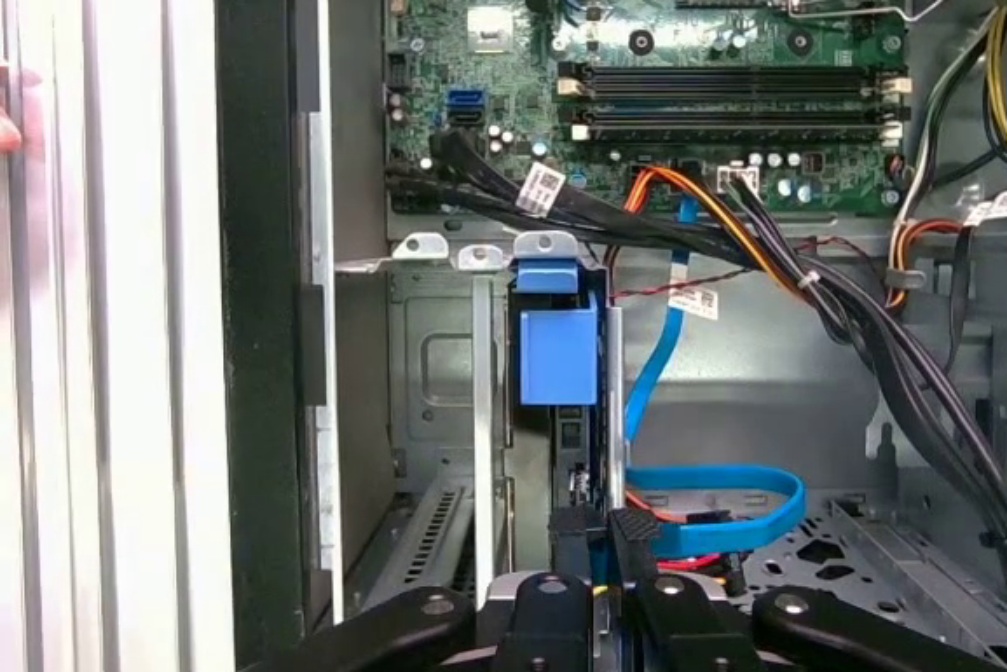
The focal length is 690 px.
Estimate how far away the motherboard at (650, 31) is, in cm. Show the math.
Actual span ≈ 24.6 cm
Endpoints: (388, 31), (904, 31)
Apparent span = 904 − 388 = 516 px
Depth = focal length × actual span ÷ apparent span = 690 × 24.6 ÷ 516 = 32.9 cm
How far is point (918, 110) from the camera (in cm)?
33.5
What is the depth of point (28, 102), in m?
0.352
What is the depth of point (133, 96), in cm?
35.2
